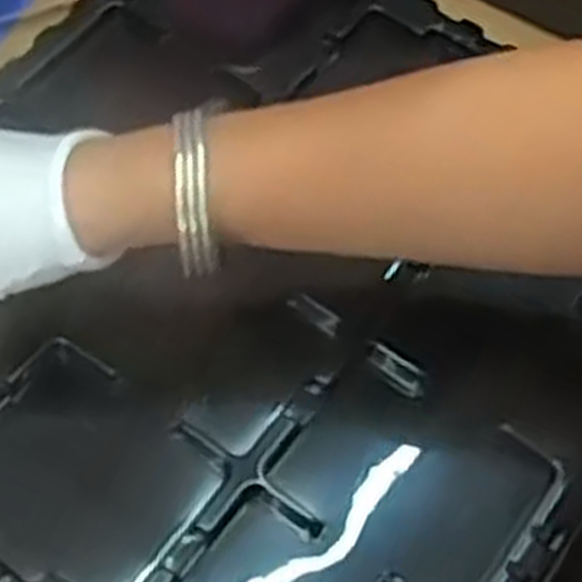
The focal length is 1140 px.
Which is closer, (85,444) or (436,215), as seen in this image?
(436,215)

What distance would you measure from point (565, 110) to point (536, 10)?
29.6 cm

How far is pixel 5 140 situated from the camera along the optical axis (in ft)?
1.475

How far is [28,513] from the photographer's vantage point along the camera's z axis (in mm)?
456

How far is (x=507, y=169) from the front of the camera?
1.366ft

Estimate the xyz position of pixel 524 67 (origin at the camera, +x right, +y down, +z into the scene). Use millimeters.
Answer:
(84, -80, 415)

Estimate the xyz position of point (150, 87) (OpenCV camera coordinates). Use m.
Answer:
(-0.070, -0.102, 0.567)

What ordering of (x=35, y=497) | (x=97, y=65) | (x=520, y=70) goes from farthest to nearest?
(x=97, y=65)
(x=35, y=497)
(x=520, y=70)

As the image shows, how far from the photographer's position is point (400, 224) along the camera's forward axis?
0.435m

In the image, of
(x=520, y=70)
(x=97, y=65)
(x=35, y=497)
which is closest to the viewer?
(x=520, y=70)

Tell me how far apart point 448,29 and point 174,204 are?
0.755 feet

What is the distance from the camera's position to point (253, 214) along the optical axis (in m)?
0.439

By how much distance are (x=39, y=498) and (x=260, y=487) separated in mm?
90

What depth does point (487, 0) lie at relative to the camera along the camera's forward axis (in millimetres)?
691

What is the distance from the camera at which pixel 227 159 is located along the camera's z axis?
434 mm

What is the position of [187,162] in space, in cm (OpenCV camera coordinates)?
(-4.0, -4.9, 43.4)

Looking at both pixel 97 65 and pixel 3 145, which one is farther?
pixel 97 65

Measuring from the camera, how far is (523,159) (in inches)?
16.30

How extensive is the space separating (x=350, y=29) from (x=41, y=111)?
165 mm

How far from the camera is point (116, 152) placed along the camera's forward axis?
44.3 cm

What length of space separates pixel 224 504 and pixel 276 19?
0.885 feet

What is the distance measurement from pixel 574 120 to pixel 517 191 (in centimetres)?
3.2
